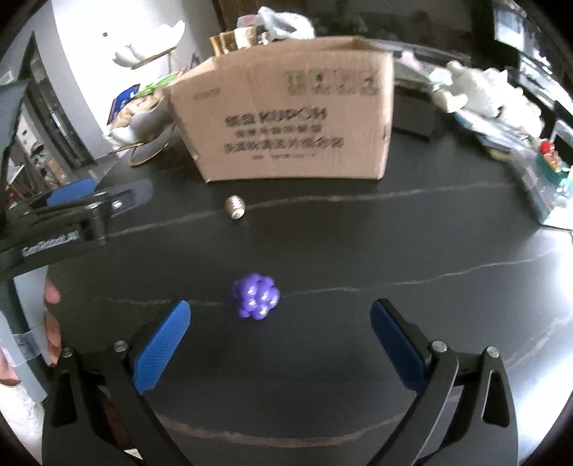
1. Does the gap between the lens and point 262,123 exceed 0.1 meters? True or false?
True.
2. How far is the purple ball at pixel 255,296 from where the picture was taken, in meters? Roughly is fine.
0.16 meters.
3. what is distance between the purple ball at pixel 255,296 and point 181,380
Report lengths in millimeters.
108 millimeters.
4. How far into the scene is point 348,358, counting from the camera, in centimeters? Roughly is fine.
14 centimeters.
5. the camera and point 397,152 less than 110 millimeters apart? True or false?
False.
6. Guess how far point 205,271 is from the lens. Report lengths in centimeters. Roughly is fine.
21 centimeters.
